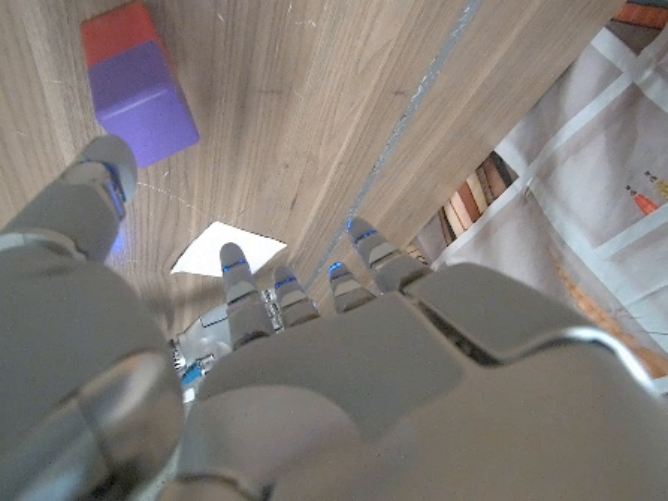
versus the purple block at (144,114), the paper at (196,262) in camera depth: farther
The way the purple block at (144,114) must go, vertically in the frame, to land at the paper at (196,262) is down.
